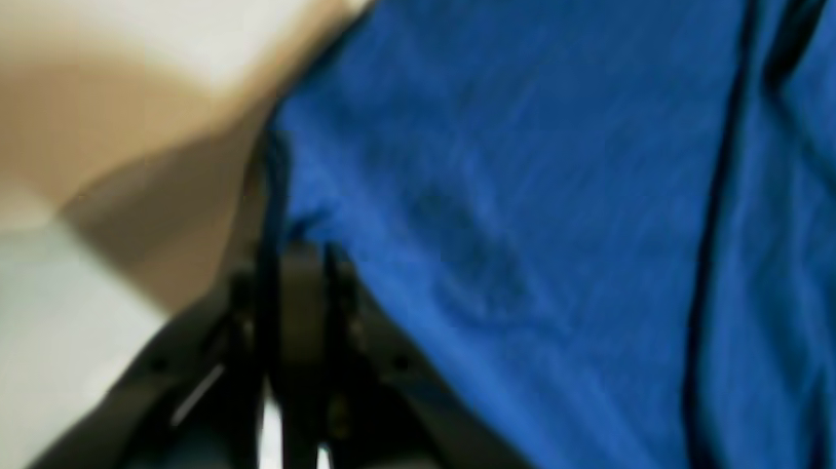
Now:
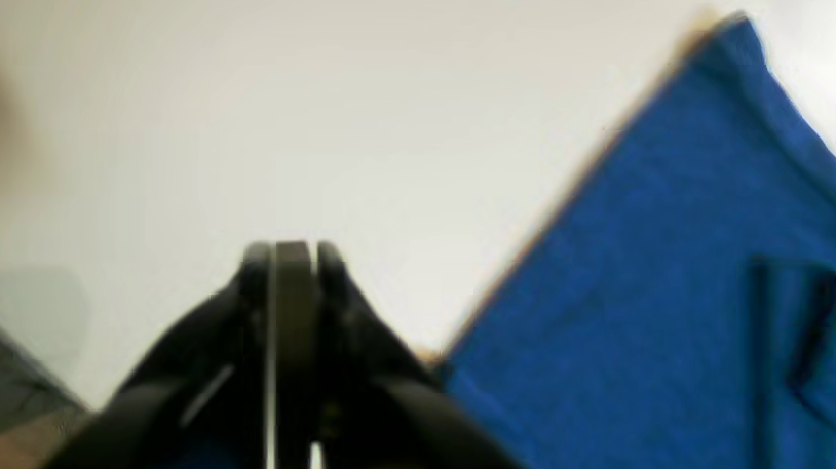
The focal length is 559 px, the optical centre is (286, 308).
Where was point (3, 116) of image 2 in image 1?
out of view
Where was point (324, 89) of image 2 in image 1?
out of view
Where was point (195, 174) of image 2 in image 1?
out of view
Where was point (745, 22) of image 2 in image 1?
out of view
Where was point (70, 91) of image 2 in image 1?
out of view
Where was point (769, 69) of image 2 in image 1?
out of view
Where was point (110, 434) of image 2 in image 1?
on the gripper
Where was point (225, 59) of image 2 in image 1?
out of view
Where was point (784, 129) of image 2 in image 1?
out of view
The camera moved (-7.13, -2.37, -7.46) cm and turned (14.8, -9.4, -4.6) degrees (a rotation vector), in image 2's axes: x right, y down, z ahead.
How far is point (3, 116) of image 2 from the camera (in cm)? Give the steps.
In image 1: out of view, so can't triangulate
Depth by eye ~ 22.9 cm
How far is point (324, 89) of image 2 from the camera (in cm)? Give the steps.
In image 1: out of view, so can't triangulate
Depth by eye ~ 24.7 cm
